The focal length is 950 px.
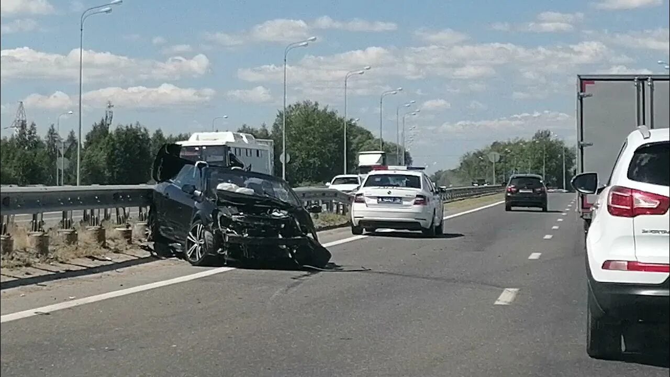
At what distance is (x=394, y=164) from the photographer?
6612 centimetres

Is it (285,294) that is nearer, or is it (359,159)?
(285,294)

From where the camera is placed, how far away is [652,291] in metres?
6.02

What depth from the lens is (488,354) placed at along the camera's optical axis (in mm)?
7777

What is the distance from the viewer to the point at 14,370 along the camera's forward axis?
6723 millimetres

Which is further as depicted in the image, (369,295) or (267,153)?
(267,153)

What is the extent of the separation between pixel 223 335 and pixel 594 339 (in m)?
3.29

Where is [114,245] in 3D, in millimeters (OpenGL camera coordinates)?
(-3524, -909, -15250)

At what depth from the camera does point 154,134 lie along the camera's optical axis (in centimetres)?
986

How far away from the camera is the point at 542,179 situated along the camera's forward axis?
40688 mm

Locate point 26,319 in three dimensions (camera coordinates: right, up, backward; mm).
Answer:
(-2898, -1227, -8945)

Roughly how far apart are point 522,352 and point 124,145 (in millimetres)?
4663

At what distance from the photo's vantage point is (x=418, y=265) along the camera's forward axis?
1548 cm

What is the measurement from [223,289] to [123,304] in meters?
1.71

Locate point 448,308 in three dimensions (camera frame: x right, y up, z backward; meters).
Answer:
(1.28, -1.34, -10.67)

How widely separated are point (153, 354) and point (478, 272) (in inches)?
307

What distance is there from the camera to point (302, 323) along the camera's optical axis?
9.40 metres

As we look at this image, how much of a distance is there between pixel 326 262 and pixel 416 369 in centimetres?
757

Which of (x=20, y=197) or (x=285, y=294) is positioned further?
(x=285, y=294)

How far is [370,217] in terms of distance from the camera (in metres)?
21.9

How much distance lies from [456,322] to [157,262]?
6402mm

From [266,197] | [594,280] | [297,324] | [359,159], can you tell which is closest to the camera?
[594,280]

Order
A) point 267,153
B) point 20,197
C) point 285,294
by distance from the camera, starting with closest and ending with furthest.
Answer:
point 20,197 < point 285,294 < point 267,153
